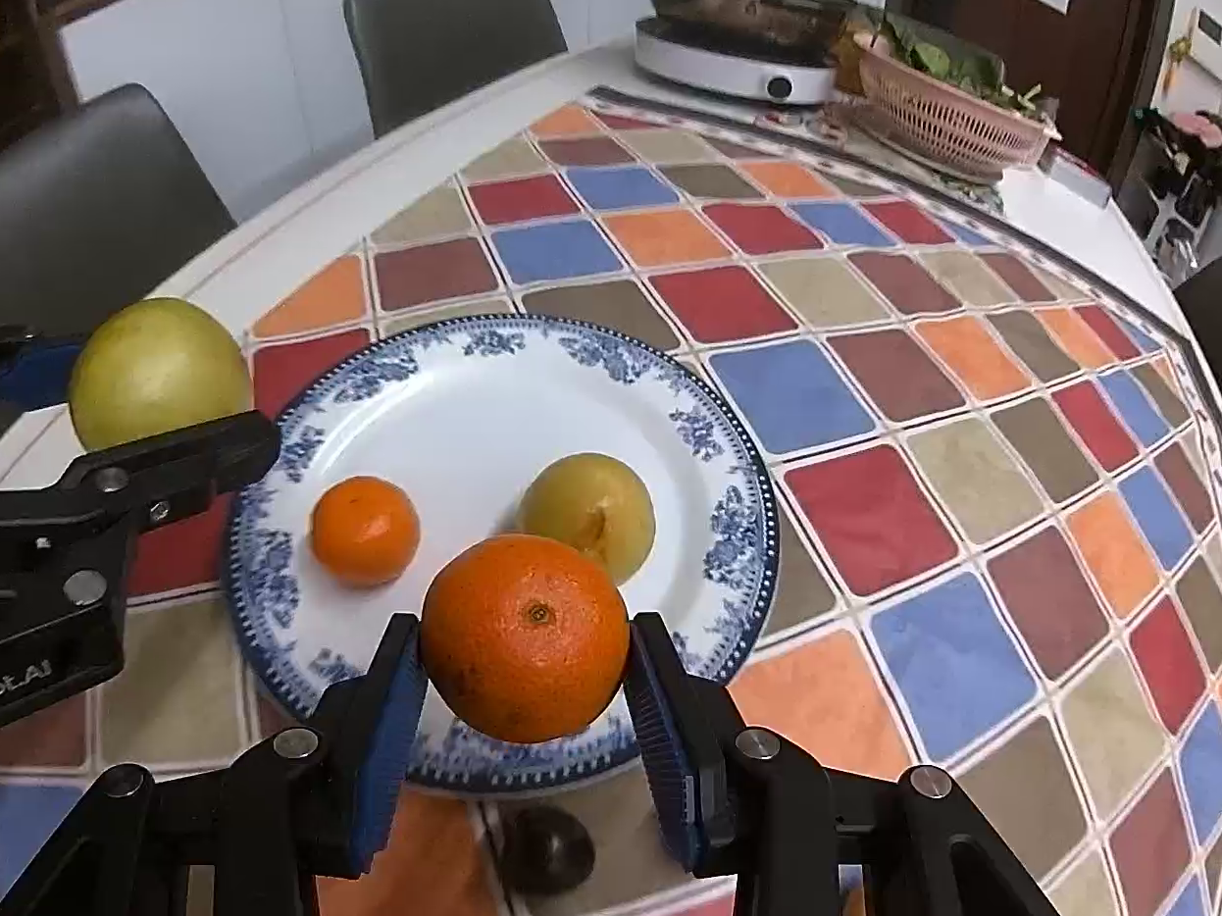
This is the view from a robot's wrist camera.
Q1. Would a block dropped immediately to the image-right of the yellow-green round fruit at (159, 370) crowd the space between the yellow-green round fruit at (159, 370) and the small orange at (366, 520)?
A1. Yes.

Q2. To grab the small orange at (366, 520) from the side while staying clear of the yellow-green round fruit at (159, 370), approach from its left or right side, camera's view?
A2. Right.

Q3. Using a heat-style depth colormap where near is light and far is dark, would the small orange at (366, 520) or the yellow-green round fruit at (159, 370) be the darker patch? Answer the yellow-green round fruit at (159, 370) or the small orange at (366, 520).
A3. The small orange.

